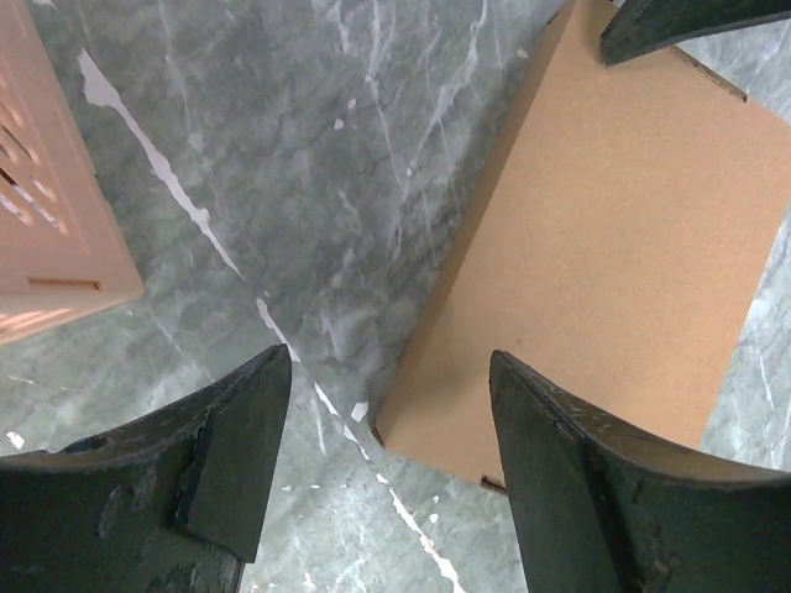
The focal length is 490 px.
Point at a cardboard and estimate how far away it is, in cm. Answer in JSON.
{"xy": [611, 250], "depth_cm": 19.7}
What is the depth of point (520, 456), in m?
0.112
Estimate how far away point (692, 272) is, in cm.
20.5
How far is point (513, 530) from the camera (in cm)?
22.4
